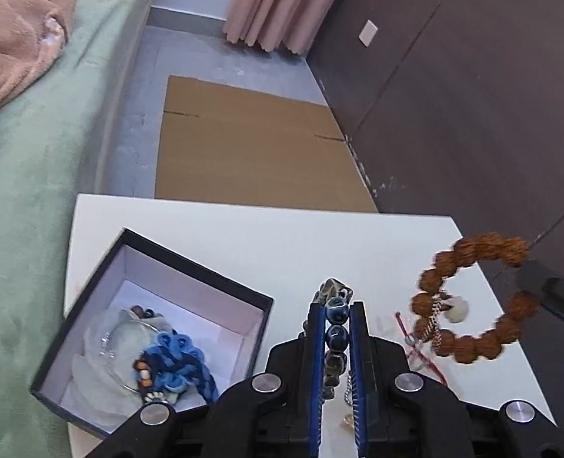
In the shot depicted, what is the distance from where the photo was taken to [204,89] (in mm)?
1263

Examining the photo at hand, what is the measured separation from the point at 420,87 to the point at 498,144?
0.361 m

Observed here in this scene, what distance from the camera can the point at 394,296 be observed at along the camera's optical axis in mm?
340

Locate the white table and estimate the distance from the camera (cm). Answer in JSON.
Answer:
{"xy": [274, 233], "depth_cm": 33.7}

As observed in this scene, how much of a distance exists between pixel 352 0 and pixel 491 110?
969 mm

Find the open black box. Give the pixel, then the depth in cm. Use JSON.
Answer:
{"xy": [192, 268], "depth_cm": 22.0}

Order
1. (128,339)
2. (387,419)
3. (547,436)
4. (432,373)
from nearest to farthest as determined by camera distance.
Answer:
(547,436), (387,419), (128,339), (432,373)

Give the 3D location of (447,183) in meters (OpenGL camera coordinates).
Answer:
(0.445, 0.123, -0.904)

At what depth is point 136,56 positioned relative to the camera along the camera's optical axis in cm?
125.2

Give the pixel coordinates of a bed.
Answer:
(10, 197)

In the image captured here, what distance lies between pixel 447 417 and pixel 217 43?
177.6 cm

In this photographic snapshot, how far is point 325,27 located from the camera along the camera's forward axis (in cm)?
157.3

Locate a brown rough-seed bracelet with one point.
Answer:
[474, 350]

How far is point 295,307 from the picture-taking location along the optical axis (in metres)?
0.296

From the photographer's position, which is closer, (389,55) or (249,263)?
(249,263)

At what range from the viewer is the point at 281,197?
1.050 m

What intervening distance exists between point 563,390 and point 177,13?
1963mm

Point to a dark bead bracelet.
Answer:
(336,333)

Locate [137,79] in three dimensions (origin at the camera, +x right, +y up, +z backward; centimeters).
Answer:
(-53.9, 52.9, -116.0)

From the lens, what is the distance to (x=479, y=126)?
2.637 ft

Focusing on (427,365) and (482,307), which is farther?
(482,307)

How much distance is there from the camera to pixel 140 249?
0.722 ft
